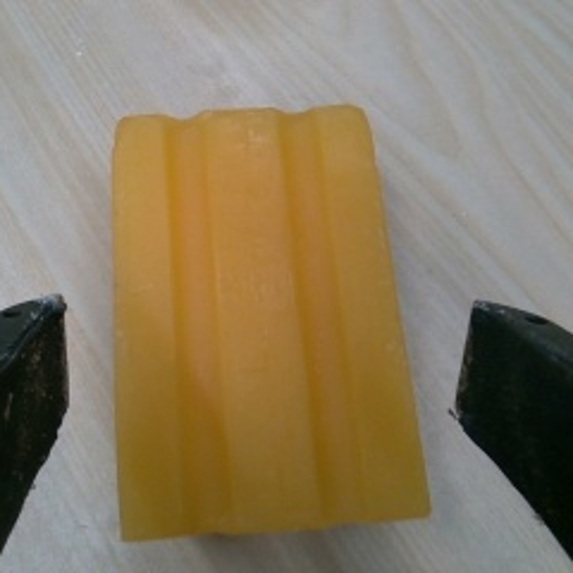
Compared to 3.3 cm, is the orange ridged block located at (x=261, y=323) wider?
Yes
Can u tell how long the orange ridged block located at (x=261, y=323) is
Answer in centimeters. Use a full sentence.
From one end to the other, the orange ridged block located at (x=261, y=323) is roughly 10.5 cm.
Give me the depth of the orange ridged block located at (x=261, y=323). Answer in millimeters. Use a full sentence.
The z-distance from the camera to the orange ridged block located at (x=261, y=323) is 126 mm.
